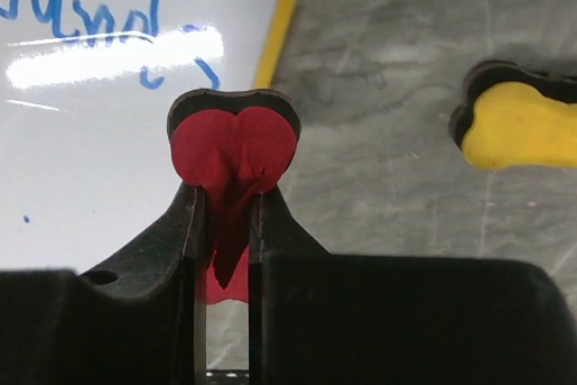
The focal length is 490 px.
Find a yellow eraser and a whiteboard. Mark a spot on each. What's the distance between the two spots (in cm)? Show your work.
Yellow eraser: at (533, 119), depth ~ 17.5 cm
Whiteboard: at (12, 1), depth ~ 17.5 cm
Offset in the image plane ~ 19.4 cm
Depth offset = 17.5 - 17.5 = 0.0 cm
Straight-line distance = sqrt(offset in the image plane**2 + depth offset**2) = sqrt(19.4**2 + 0.0**2) = 19.4 cm
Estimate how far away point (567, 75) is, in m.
0.18
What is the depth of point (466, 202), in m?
0.22
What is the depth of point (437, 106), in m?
0.19
